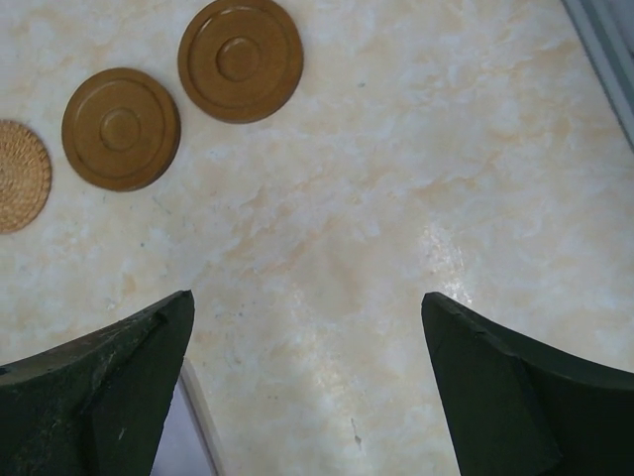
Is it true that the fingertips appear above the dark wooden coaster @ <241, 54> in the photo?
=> No.
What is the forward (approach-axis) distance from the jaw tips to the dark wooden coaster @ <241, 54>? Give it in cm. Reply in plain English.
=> The dark wooden coaster @ <241, 54> is 25.3 centimeters ahead.
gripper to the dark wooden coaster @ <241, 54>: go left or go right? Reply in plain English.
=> Should be left.
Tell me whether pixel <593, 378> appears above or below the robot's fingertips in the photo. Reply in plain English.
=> In the photo, pixel <593, 378> is below the robot's fingertips.
